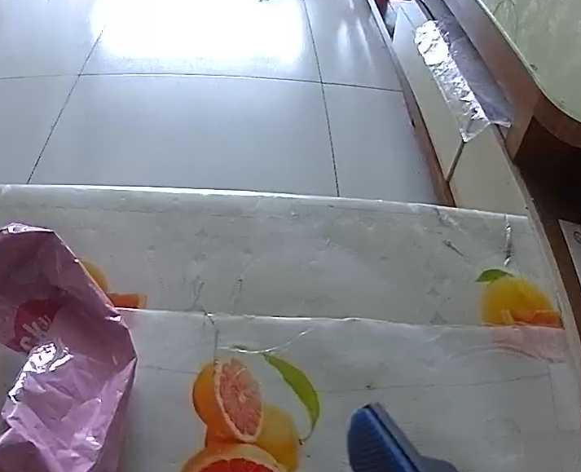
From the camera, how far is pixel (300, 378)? 21.2 cm.
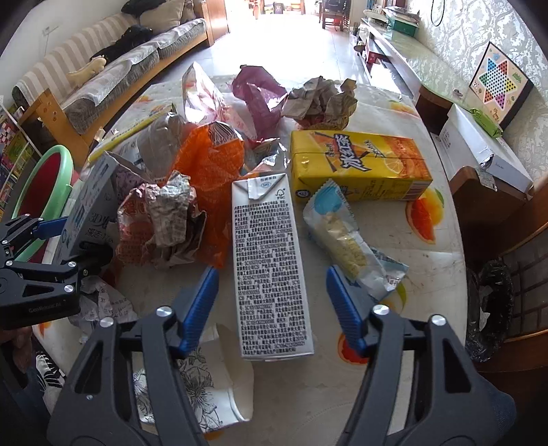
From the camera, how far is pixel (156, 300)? 14.6 cm.
